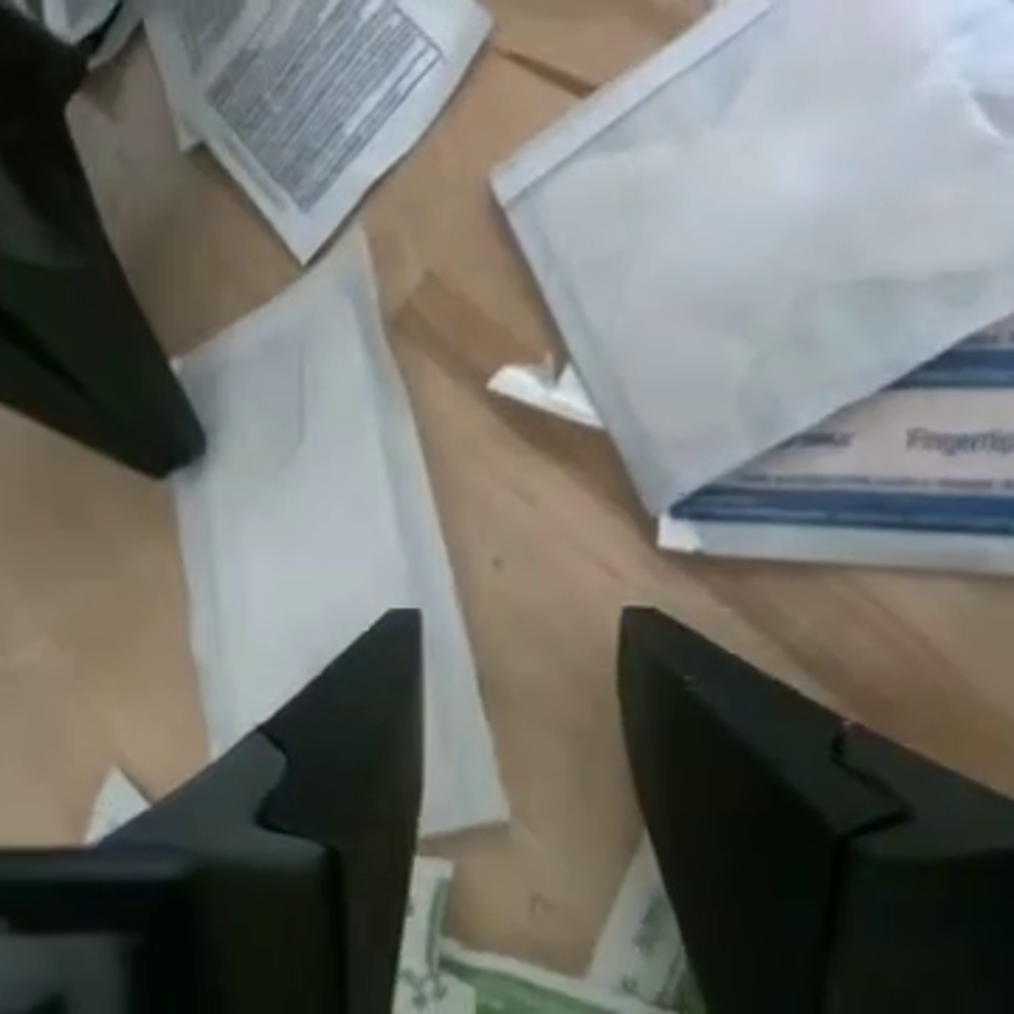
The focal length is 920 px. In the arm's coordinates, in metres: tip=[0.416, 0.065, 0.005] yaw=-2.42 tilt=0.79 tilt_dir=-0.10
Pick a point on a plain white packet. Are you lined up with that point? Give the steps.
Plain white packet: pixel (305, 497)
Spot straight below the gripper: (577, 661)
Offset right in the image ≈ -0.046 m
Offset up in the image ≈ 0.026 m
Image right, in the arm's axes = (cos(yaw), sin(yaw)) = (cos(-2.42), sin(-2.42)) = (-0.751, -0.661)
Image up, in the arm's axes = (-sin(yaw), cos(yaw)) = (0.661, -0.751)
Move = offset right × image right + offset up × image up = -0.046 × (-0.751, -0.661) + 0.026 × (0.661, -0.751) = (0.052, 0.011) m
Target = tip + move = (0.416, 0.065) + (0.052, 0.011) = (0.468, 0.076) m
Distance to move = √(0.052² + 0.011²) = 0.053 m
Lined up (within 0.02 m)? 0.053 ≥ 0.02, so no
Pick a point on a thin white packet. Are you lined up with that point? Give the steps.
Thin white packet: pixel (868, 164)
Spot straight below the gripper: (577, 661)
Offset right in the image ≈ 0.038 m
Offset up in the image ≈ 0.057 m
Image right, in the arm's axes = (cos(yaw), sin(yaw)) = (cos(-2.42), sin(-2.42)) = (-0.751, -0.661)
Image up, in the arm's axes = (-sin(yaw), cos(yaw)) = (0.661, -0.751)
Move = offset right × image right + offset up × image up = 0.038 × (-0.751, -0.661) + 0.057 × (0.661, -0.751) = (0.009, -0.068) m
Target = tip + move = (0.416, 0.065) + (0.009, -0.068) = (0.425, -0.003) m
Distance to move = √(0.009² + (-0.068)²) = 0.069 m
Lined up (within 0.02 m)? 0.069 ≥ 0.02, so no
